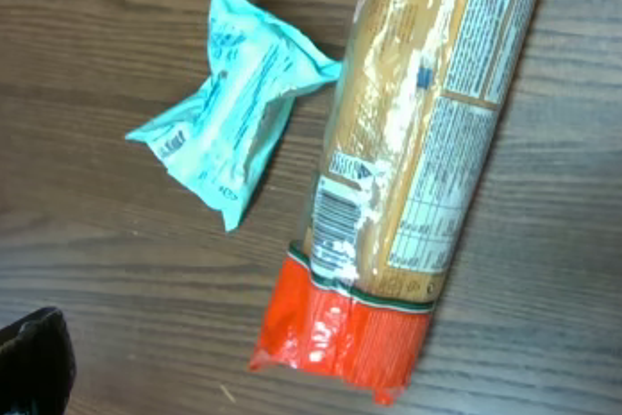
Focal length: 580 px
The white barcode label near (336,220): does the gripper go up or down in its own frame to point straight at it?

down

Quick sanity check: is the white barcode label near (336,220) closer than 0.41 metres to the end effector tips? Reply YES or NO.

YES

